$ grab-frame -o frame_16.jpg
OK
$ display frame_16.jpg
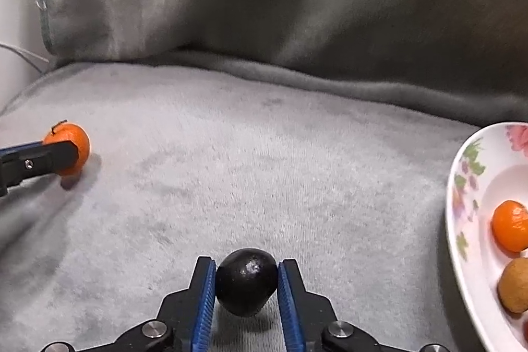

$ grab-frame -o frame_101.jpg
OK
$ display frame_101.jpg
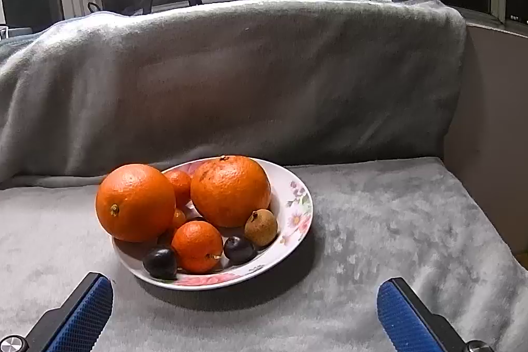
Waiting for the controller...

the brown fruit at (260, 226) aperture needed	1.1 inches
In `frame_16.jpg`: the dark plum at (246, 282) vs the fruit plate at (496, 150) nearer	the dark plum
